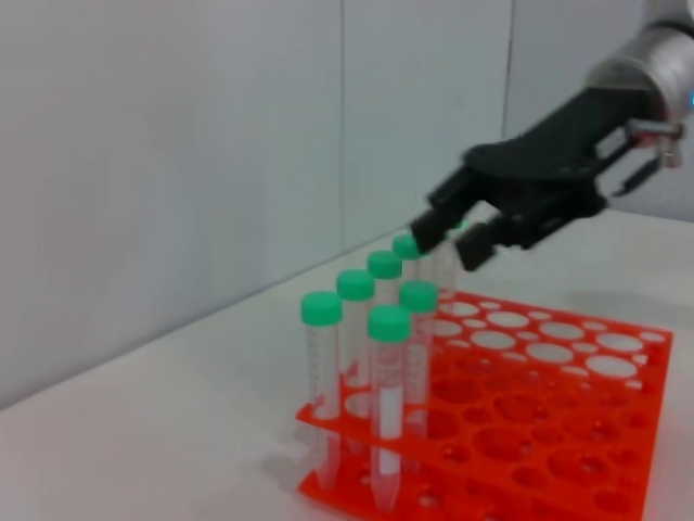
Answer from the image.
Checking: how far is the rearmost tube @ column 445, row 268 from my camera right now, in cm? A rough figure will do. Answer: 47 centimetres.
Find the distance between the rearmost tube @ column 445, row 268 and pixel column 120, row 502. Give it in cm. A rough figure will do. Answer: 26 centimetres.
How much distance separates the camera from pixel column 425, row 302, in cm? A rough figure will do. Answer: 35 centimetres.
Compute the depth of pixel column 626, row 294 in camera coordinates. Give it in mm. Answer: 654 millimetres.
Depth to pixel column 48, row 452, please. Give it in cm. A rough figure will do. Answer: 42 centimetres.
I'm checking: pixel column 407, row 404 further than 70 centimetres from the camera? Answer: No.
